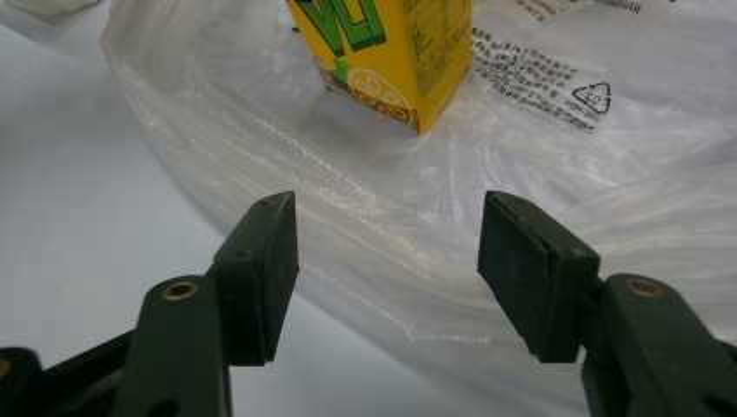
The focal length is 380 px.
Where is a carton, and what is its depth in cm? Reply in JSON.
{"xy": [391, 52], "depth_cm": 13.7}
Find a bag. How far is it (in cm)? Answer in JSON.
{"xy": [391, 225], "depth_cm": 15.7}
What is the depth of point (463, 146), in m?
0.166
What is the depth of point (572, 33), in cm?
16.5
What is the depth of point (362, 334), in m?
0.142
